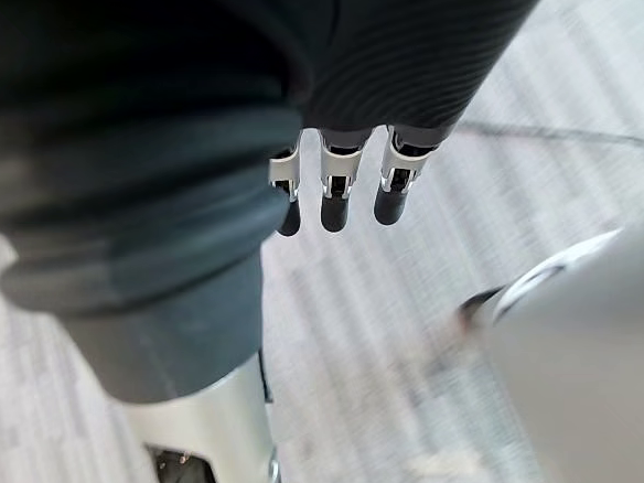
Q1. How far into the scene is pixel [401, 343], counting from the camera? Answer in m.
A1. 0.534m

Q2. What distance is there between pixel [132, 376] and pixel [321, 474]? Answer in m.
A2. 0.622m

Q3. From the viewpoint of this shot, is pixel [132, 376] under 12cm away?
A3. Yes

